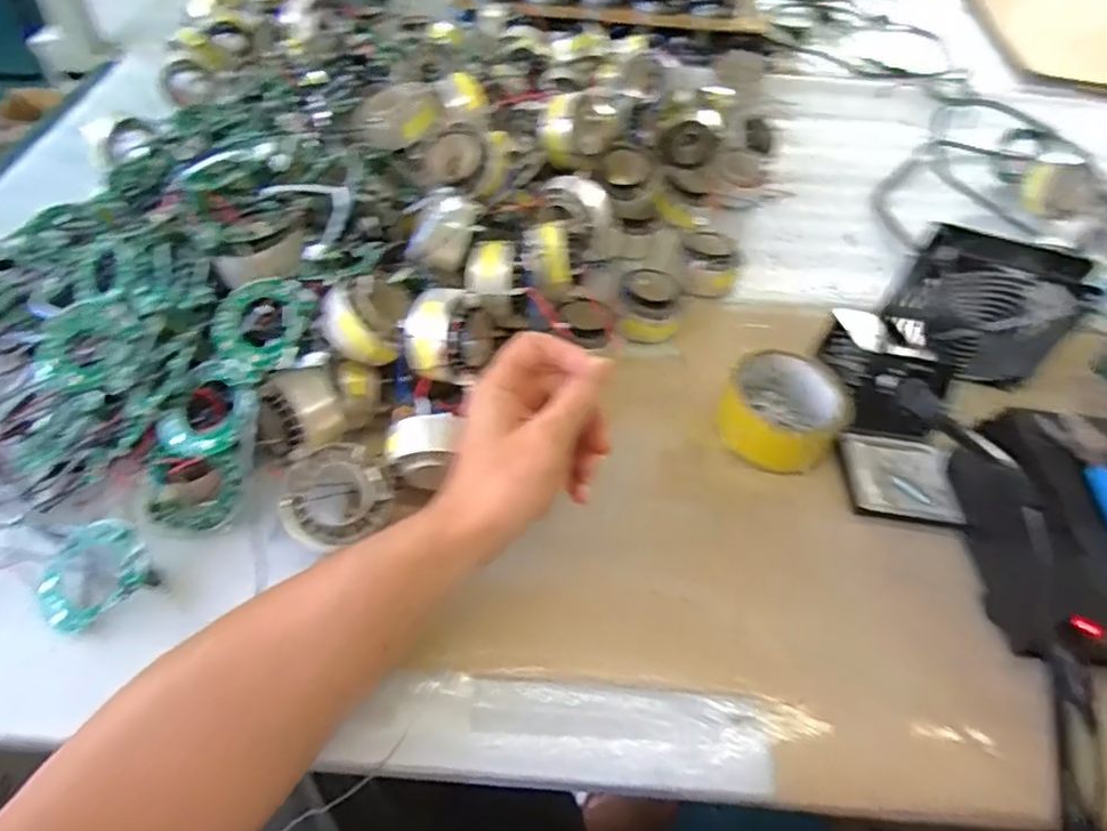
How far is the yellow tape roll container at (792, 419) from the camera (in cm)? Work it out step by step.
Edge pixels: (717, 411), (852, 411)
Physical span ≈ 10.4 cm
Span in pixels = 852 - 717 = 135 px
Focal length ≈ 690 px
Distance = focal length × physical span / span in pixels = 690 × 10.4 / 135 = 53.2 cm
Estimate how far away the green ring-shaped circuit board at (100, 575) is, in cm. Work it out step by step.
Edge pixels: (41, 614), (142, 540)
Physical span ≈ 7.9 cm
Span in pixels = √((142 - 41)² + (614 - 540)²) = 125 px
Distance = focal length × physical span / span in pixels = 690 × 7.9 / 125 = 43.6 cm
